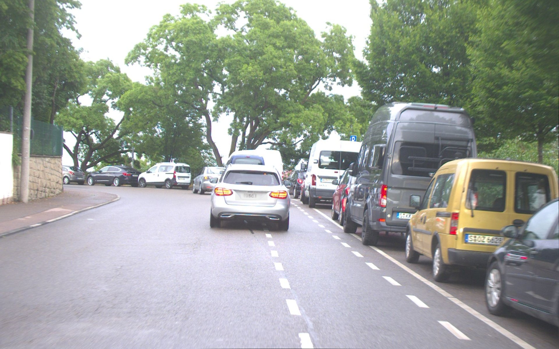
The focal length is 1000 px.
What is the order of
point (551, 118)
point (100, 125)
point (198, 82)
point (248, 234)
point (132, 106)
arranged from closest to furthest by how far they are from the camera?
point (551, 118), point (248, 234), point (198, 82), point (132, 106), point (100, 125)

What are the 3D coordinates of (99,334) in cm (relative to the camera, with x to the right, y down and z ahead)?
(-161, 147, 903)

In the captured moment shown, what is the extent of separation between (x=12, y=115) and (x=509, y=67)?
20.3 metres

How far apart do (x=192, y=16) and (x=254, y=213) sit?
169ft

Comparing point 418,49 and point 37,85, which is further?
point 37,85

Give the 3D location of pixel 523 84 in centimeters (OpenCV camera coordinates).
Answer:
(451, -157, 1827)

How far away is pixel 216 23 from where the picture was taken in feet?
227

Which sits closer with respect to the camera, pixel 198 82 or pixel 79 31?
pixel 79 31

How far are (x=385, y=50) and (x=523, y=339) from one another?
17076 millimetres

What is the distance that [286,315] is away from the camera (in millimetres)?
10021

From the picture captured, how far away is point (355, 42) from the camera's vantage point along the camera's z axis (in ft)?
219

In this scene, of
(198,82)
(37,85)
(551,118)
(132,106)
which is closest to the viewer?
(551,118)

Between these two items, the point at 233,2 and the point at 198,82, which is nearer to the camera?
the point at 198,82

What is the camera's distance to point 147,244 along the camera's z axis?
1849 cm

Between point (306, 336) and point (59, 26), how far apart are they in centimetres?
2709

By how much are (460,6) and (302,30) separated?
129 feet

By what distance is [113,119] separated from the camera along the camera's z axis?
78656 millimetres

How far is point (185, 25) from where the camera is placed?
6818 cm

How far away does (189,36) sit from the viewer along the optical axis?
66.1 meters

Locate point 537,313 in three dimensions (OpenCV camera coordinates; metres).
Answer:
(2.56, 1.39, 9.81)

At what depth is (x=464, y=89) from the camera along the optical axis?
25.2m

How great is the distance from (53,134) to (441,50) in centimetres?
1794

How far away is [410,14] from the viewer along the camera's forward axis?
2659 centimetres
